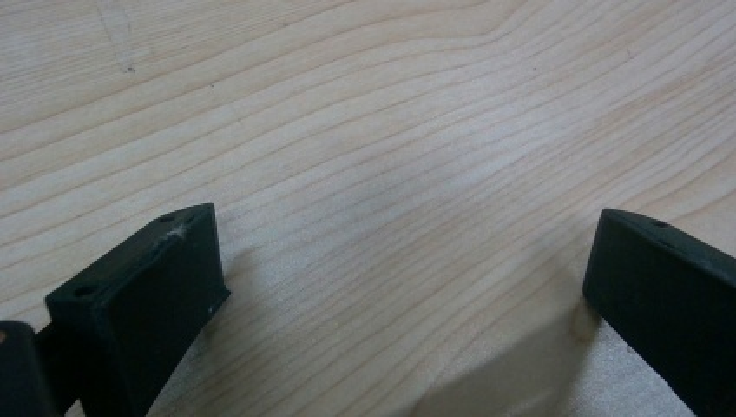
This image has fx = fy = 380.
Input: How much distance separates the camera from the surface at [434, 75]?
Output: The surface at [434, 75] sits about 150 mm away.
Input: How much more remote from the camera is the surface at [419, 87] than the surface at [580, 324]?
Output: Looks like 23 mm.
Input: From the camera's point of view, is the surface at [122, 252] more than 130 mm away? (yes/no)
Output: No
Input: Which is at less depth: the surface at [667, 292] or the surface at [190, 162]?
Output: Closer: the surface at [667, 292]
